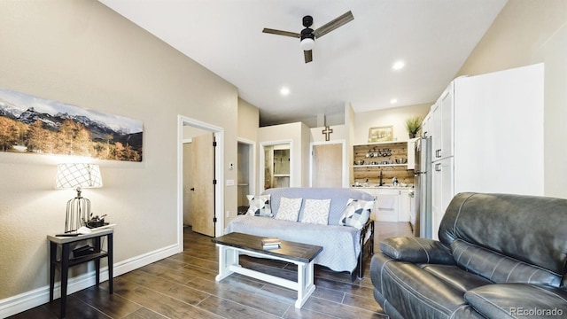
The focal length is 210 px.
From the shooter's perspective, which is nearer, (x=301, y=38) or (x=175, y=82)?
(x=301, y=38)

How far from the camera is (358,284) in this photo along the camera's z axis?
230cm

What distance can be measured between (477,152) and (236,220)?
9.17 ft

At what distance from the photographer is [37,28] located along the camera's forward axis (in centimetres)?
194

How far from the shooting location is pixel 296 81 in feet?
14.2

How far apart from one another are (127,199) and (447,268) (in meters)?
3.23

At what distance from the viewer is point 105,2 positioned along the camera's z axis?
2.35m

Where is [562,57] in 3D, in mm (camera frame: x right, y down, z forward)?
(2045, -751, 1574)

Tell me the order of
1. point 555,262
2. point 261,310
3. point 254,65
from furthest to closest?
point 254,65
point 261,310
point 555,262

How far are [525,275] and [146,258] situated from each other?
3.55 meters

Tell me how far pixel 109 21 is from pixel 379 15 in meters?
3.09

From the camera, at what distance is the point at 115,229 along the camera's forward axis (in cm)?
247

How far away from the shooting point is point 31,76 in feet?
6.23

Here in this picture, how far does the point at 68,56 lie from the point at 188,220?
3.73m

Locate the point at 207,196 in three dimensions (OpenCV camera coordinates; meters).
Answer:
(-1.44, 0.70, 4.09)

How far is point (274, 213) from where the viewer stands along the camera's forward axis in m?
3.43

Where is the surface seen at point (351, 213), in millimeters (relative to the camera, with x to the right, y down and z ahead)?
(855, 687, 2705)

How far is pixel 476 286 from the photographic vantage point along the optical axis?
129cm

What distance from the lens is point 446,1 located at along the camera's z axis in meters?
2.25

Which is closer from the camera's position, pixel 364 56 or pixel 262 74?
pixel 364 56

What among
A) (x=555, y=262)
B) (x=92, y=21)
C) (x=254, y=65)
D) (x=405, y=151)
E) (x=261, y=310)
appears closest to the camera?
(x=555, y=262)

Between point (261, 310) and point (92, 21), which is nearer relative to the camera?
point (261, 310)

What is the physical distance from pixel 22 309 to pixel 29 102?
1768mm
